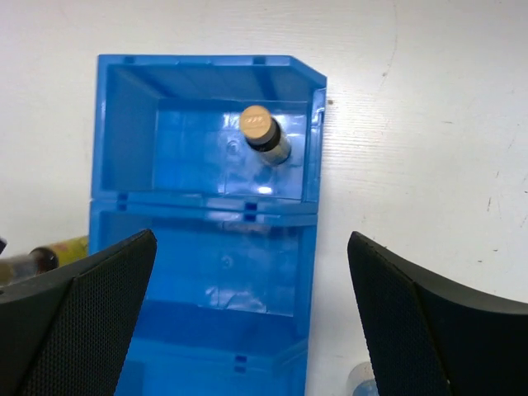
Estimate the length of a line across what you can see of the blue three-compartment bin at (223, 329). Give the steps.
Physical size ≈ 24.2 cm
Edge pixels: (90, 220), (315, 231)
Size in the image = √((315 - 90)² + (231 - 220)²) = 225 px
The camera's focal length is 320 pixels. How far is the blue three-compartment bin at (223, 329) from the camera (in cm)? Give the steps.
Distance = focal length × physical size / size in the image = 320 × 24.2 / 225 = 34.4 cm
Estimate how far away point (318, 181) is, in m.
0.358
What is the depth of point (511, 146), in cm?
38.1
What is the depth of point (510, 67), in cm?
38.0
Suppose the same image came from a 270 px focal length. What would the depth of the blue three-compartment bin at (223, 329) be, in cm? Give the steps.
Distance = focal length × physical size / size in the image = 270 × 24.2 / 225 = 29.0 cm
